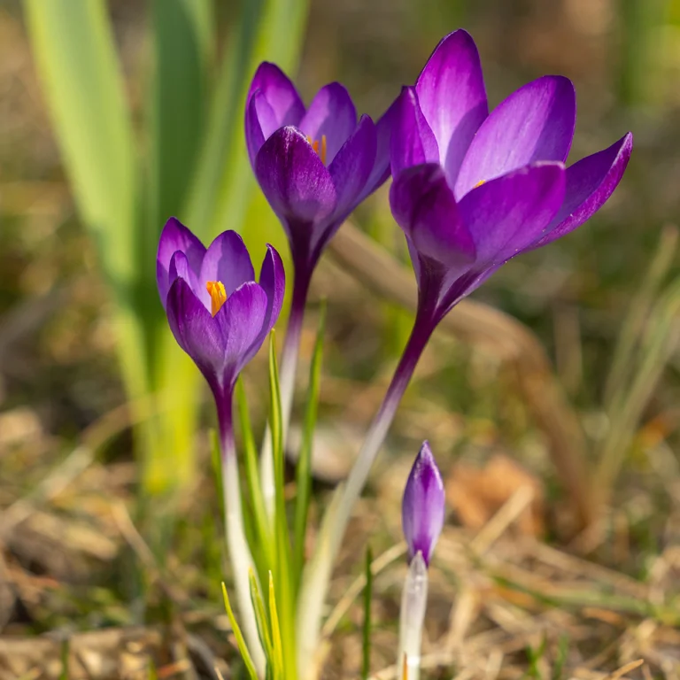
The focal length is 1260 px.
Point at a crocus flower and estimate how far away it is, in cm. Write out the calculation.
Pixel: (488, 173)
Edge pixels: (435, 320), (541, 78)
Span in the image = sqrt((541 - 435)^2 + (320 - 78)^2) = 264 px
Actual span ≈ 5.0 cm
Distance = focal length * actual span / span in the image = 1260 * 5.0 / 264 = 23.9 cm
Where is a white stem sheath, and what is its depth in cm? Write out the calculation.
Pixel: (284, 408)
Edge pixels: (270, 518), (302, 307)
Span in the image = sqrt((302 - 270)^2 + (518 - 307)^2) = 213 px
Actual span ≈ 4.7 cm
Distance = focal length * actual span / span in the image = 1260 * 4.7 / 213 = 27.8 cm
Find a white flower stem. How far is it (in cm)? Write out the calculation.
Pixel: (239, 549)
Edge pixels: (223, 427), (260, 676)
Span in the image = sqrt((260 - 223)^2 + (676 - 427)^2) = 252 px
Actual span ≈ 5.5 cm
Distance = focal length * actual span / span in the image = 1260 * 5.5 / 252 = 27.5 cm
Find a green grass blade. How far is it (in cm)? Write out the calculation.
Pixel: (307, 448)
Edge pixels: (297, 583), (323, 305)
Span in the image = sqrt((323 - 297)^2 + (583 - 305)^2) = 279 px
Actual span ≈ 6.4 cm
Distance = focal length * actual span / span in the image = 1260 * 6.4 / 279 = 28.9 cm
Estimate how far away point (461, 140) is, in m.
0.254
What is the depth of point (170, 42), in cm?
37.2
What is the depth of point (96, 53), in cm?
37.1
